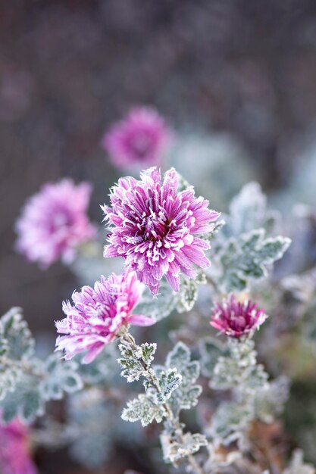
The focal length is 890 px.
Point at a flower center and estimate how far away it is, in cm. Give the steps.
Position in the image: (155, 226)
Edge pixels: (151, 240), (160, 213)
Size in pixels = √((160 − 151)² + (240 − 213)²) = 28 px
Physical size ≈ 1.1 cm
Depth = focal length × physical size ÷ size in pixels = 890 × 1.1 ÷ 28 = 35.0 cm
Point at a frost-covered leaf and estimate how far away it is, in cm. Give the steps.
Position in the image: (248, 258)
Edge pixels: (219, 280), (286, 237)
Size in pixels = √((286 − 219)² + (280 − 237)²) = 80 px
Physical size ≈ 3.8 cm
Depth = focal length × physical size ÷ size in pixels = 890 × 3.8 ÷ 80 = 42.3 cm
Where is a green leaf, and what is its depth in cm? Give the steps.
Position in the image: (188, 378)
Edge pixels: (181, 342), (186, 409)
Size in pixels = √((186 − 181)² + (409 − 342)²) = 67 px
Physical size ≈ 3.0 cm
Depth = focal length × physical size ÷ size in pixels = 890 × 3.0 ÷ 67 = 39.9 cm
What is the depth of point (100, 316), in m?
0.345
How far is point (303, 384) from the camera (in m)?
0.552
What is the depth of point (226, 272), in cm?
42.5
